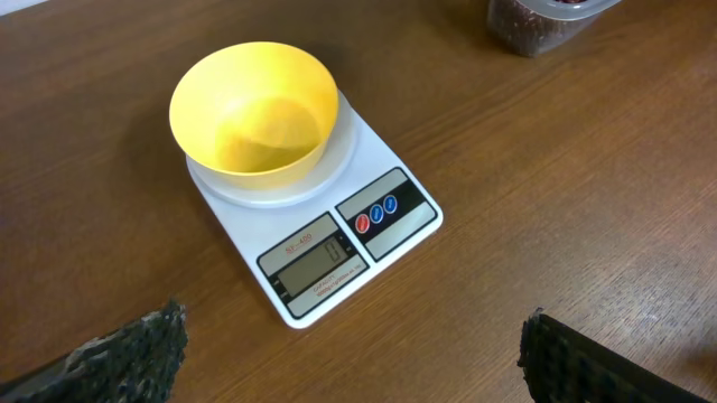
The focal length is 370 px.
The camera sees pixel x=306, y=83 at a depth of 298 mm.
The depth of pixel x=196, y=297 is 281 mm.
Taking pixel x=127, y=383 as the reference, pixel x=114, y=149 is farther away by 264 mm.
